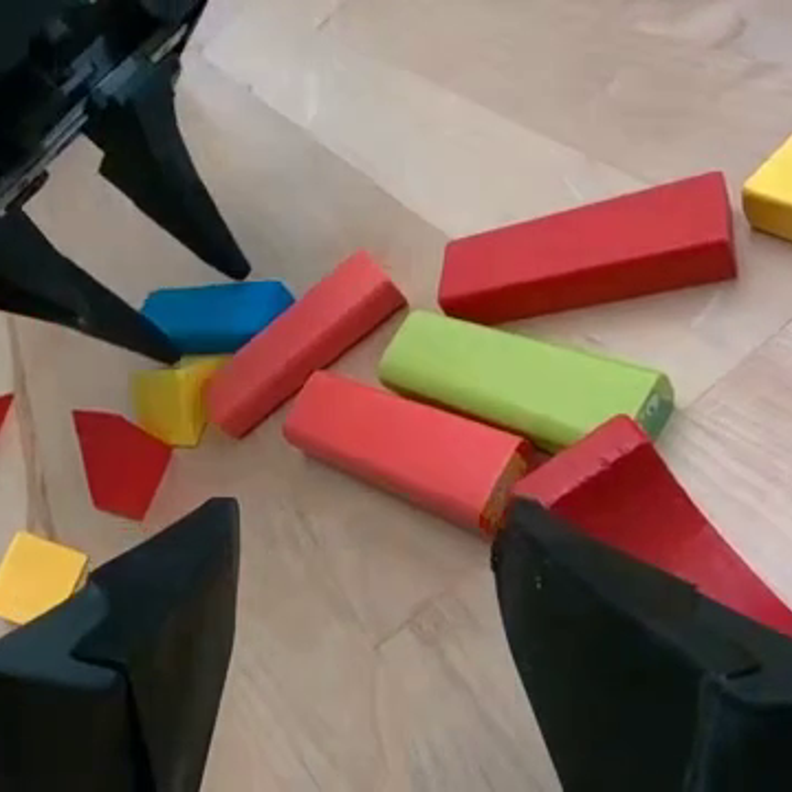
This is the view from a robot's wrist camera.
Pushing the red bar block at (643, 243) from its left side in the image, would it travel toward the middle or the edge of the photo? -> the edge
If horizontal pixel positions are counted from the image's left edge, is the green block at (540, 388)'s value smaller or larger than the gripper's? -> larger
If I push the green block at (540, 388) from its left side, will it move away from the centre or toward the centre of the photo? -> away from the centre
